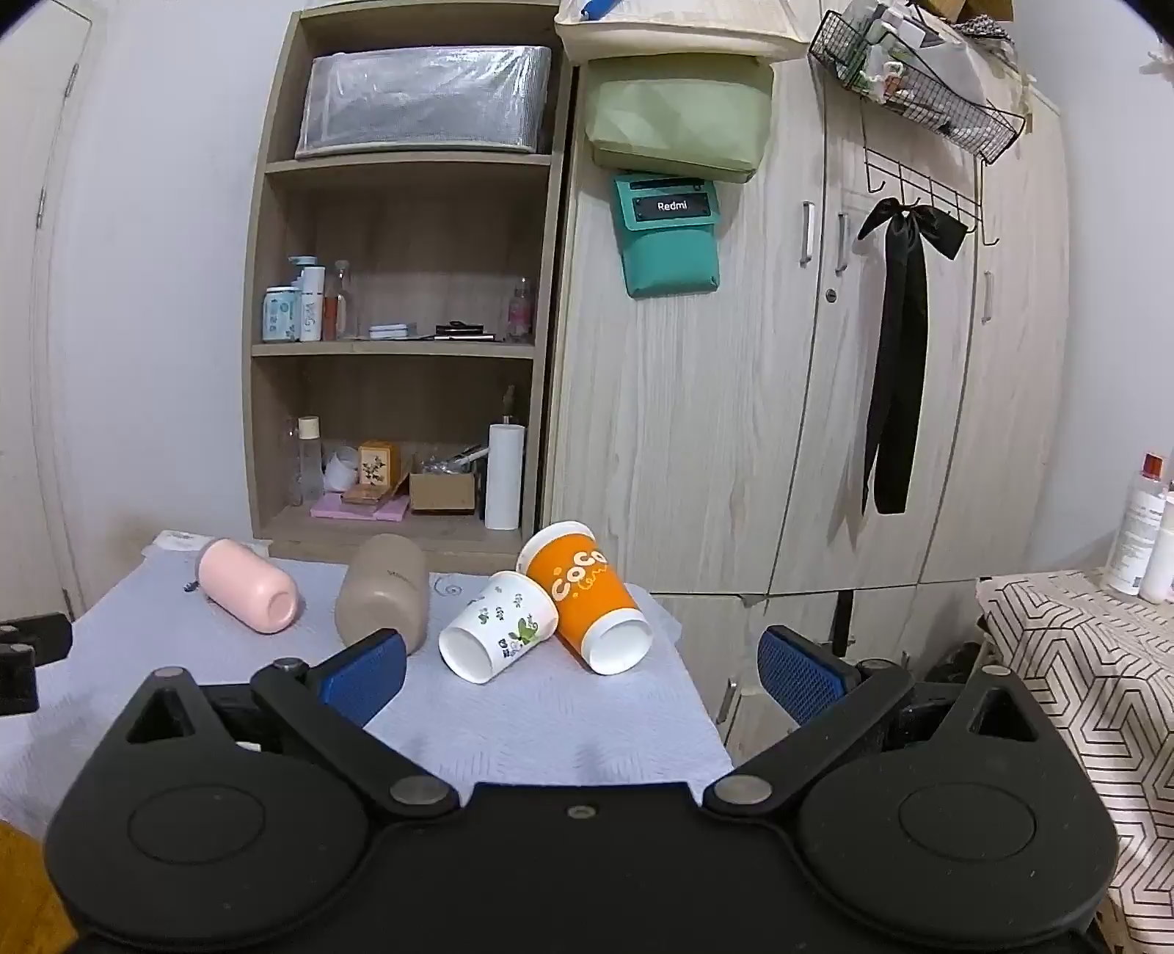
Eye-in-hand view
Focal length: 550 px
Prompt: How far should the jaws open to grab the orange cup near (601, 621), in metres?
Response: 0.061 metres

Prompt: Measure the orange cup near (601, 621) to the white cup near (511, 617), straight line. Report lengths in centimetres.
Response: 6.9 centimetres

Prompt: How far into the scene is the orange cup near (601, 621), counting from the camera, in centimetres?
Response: 41.9 centimetres

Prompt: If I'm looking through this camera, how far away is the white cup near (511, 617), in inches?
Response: 16.3 inches

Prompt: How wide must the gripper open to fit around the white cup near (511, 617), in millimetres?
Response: 56 millimetres

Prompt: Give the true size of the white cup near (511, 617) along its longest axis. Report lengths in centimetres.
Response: 9.8 centimetres

